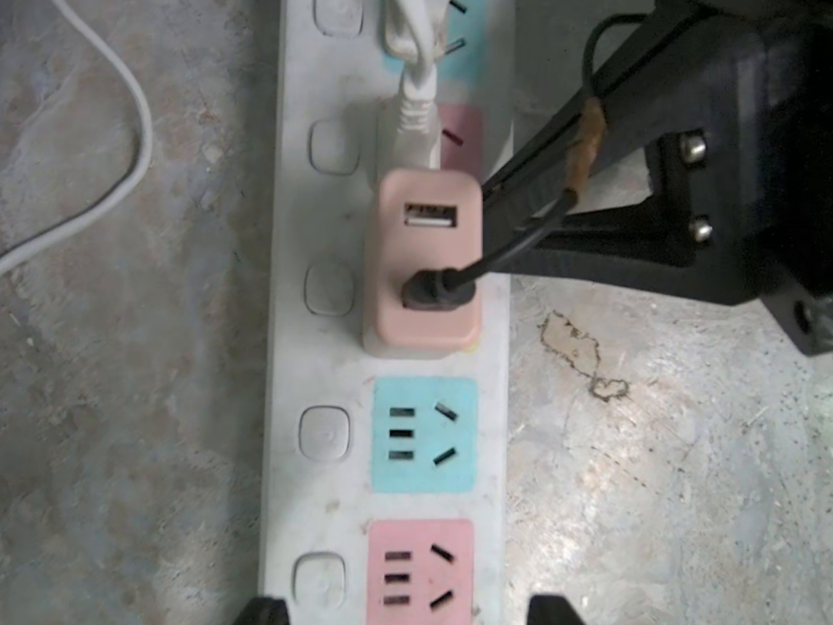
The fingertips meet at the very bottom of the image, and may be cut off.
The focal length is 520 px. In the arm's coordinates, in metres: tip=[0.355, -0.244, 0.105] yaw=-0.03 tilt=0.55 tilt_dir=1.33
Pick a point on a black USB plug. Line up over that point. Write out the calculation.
Black USB plug: at (434, 291)
Spot straight below the gripper: (381, 513)
Gap right in the image ≈ 0.007 m
Gap up in the image ≈ 0.058 m
Image right, in the arm's axes = (cos(yaw), sin(yaw)) = (cos(-0.03), sin(-0.03)) = (1.000, -0.030)
Image up, in the arm's axes = (-sin(yaw), cos(yaw)) = (0.030, 1.000)
Move = gap right × image right + gap up × image up = 0.007 × (1.000, -0.030) + 0.058 × (0.030, 1.000) = (0.009, 0.058) m
Goal = tip + move = (0.355, -0.244) + (0.009, 0.058) = (0.364, -0.186) m
Distance to move = √(0.009² + 0.058²) = 0.059 m
Lined up before moving (within 0.02 m)? 0.059 ≥ 0.02, so no
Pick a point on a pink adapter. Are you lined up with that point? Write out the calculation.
Pink adapter: at (427, 235)
Spot straight below the gripper: (381, 513)
Gap right in the image ≈ 0.007 m
Gap up in the image ≈ 0.071 m
Image right, in the arm's axes = (cos(yaw), sin(yaw)) = (cos(-0.03), sin(-0.03)) = (1.000, -0.030)
Image up, in the arm's axes = (-sin(yaw), cos(yaw)) = (0.030, 1.000)
Move = gap right × image right + gap up × image up = 0.007 × (1.000, -0.030) + 0.071 × (0.030, 1.000) = (0.009, 0.071) m
Goal = tip + move = (0.355, -0.244) + (0.009, 0.071) = (0.364, -0.173) m
Distance to move = √(0.009² + 0.071²) = 0.072 m
Lined up (within 0.02 m)? 0.072 ≥ 0.02, so no
